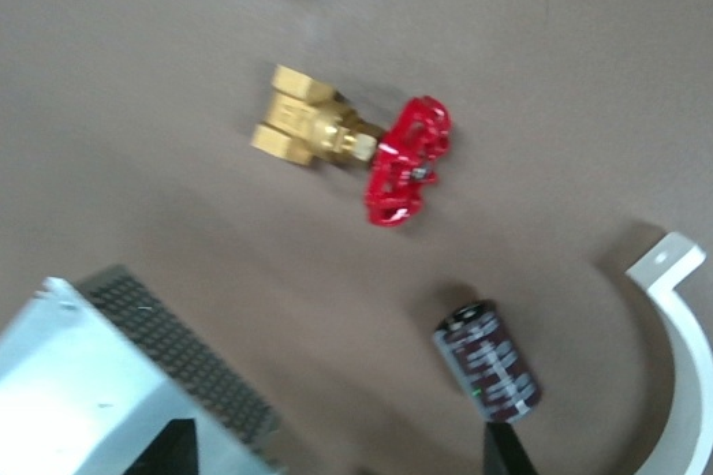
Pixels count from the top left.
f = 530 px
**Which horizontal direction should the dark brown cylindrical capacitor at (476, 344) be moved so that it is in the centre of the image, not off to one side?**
left

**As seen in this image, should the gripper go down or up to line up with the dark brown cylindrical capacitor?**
up

